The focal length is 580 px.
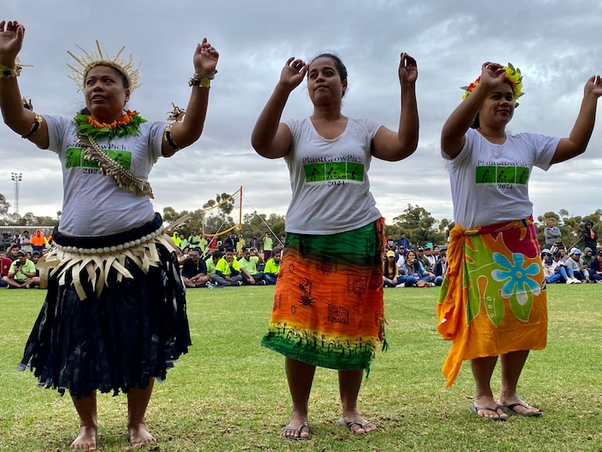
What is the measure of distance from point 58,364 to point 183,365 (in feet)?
6.77

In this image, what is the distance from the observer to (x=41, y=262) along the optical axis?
3360 millimetres

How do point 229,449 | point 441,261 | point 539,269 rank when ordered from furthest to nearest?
point 441,261 → point 539,269 → point 229,449

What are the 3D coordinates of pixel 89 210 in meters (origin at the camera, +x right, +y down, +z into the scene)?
(-1.16, -0.08, 3.23)

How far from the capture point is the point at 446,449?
3012 mm

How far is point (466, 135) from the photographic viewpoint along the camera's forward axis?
3.72 meters

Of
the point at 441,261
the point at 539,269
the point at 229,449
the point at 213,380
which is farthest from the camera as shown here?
the point at 441,261

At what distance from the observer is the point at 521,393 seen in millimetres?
4099

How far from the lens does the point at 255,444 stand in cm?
314

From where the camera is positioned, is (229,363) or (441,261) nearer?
(229,363)

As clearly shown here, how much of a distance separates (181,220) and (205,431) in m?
1.32

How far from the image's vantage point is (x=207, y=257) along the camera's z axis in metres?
18.1

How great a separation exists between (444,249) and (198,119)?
67.8ft

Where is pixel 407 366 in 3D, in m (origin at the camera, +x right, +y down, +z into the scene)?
(0.93, 1.22, 5.07)

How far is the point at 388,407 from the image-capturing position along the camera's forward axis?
384cm

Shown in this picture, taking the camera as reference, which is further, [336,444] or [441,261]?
[441,261]

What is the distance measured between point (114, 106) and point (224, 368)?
2.55m

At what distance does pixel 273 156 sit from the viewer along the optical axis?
11.3 ft

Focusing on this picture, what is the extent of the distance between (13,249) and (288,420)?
17653 millimetres

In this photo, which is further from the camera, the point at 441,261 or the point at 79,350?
the point at 441,261

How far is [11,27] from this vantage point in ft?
9.94

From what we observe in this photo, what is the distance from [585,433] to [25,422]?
10.7 ft

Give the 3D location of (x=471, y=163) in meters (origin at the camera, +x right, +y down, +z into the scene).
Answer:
(1.10, -0.40, 3.72)
